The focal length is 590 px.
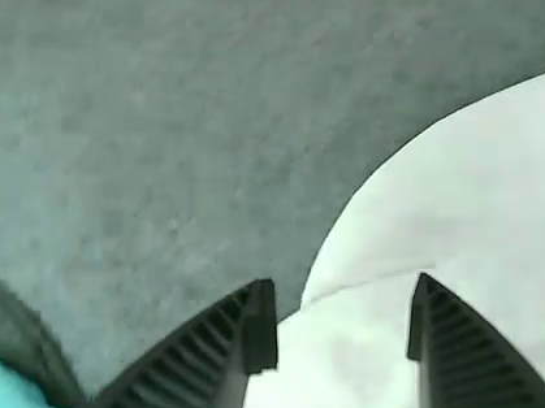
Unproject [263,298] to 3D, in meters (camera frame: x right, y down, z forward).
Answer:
(-0.002, 0.020, 0.125)

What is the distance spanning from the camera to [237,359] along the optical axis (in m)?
0.111

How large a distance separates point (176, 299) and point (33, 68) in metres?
0.181

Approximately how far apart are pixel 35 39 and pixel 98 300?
0.180 metres

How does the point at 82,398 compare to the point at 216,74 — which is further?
the point at 216,74

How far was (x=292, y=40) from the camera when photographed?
34.3 cm

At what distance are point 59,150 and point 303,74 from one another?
0.495ft

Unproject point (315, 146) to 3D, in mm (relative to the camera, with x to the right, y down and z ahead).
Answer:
(23, -32, 319)

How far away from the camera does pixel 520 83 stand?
299 millimetres

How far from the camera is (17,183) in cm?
35.5

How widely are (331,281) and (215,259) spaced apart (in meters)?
0.065

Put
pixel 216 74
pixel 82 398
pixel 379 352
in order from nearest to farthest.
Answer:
1. pixel 379 352
2. pixel 82 398
3. pixel 216 74

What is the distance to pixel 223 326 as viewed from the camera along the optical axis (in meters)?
0.117

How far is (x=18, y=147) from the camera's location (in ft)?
1.189

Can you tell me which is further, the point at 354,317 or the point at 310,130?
the point at 310,130

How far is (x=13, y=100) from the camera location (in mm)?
374

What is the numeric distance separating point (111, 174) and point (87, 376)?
0.361ft

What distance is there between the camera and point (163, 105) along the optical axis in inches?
13.73

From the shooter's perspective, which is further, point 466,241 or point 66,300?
point 66,300

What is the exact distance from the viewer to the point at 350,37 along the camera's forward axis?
33.5 centimetres

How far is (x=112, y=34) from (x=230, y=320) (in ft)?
0.986

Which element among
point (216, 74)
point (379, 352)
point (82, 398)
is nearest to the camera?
point (379, 352)

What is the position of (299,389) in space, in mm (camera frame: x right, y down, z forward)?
(13, 86, 274)
